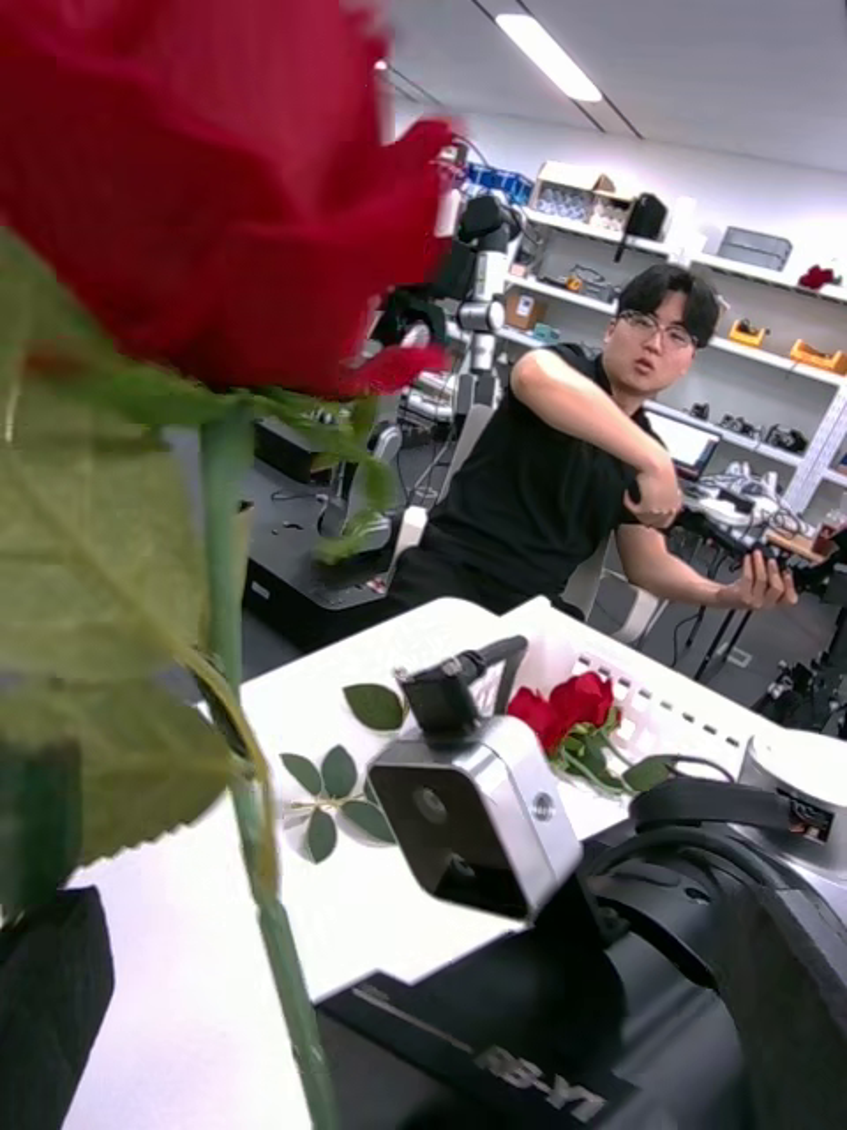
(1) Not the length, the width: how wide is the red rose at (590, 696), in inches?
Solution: 2.1 in
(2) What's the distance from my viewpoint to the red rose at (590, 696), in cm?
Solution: 71.7 cm
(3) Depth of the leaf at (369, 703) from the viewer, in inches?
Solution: 27.6 in
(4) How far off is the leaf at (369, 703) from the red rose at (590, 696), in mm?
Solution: 228 mm
